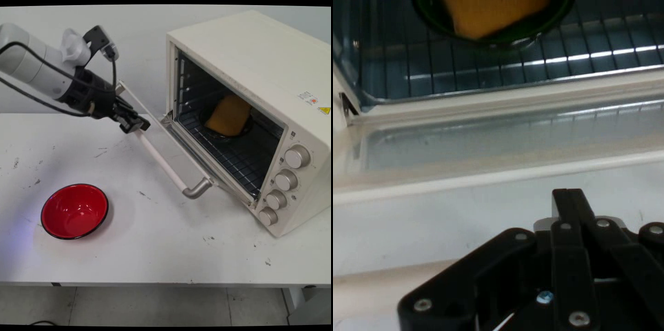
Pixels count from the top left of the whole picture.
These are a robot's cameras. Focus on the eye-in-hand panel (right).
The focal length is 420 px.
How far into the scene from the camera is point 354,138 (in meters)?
0.393

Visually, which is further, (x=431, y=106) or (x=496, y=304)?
(x=431, y=106)

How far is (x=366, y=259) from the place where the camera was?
36.0 cm

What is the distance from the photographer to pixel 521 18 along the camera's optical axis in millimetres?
405

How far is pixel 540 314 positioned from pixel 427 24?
0.339 meters

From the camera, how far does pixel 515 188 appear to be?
1.274 feet

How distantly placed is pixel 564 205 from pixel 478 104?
247 mm

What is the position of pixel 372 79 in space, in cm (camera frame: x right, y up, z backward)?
(-12.5, 8.6, -41.9)

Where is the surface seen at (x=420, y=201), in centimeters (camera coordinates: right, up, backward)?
(-7.2, -3.3, -38.5)

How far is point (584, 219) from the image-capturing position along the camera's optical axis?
154 millimetres

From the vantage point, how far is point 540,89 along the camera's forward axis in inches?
15.83

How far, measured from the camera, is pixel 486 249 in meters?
0.133

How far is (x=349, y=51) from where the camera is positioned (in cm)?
39.2

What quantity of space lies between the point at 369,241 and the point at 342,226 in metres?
0.029

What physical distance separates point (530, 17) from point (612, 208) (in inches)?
7.83

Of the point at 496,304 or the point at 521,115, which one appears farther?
the point at 521,115
